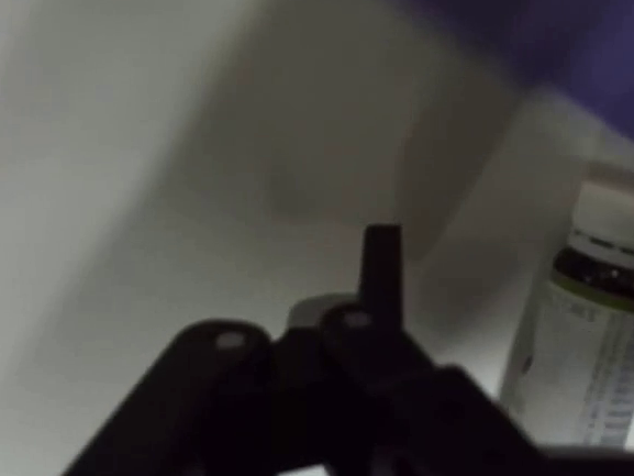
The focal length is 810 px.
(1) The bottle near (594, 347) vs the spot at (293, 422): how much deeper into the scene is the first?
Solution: about 4.1 cm
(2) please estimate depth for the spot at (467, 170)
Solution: about 17.1 cm
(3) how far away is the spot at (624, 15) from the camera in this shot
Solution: about 16.0 cm
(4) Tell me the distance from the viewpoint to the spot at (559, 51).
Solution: about 16.3 cm
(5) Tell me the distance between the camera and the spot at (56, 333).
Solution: about 18.6 cm
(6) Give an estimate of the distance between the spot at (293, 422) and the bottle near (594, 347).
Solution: about 7.2 cm
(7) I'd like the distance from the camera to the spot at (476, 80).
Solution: about 16.6 cm
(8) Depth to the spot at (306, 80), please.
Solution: about 17.0 cm
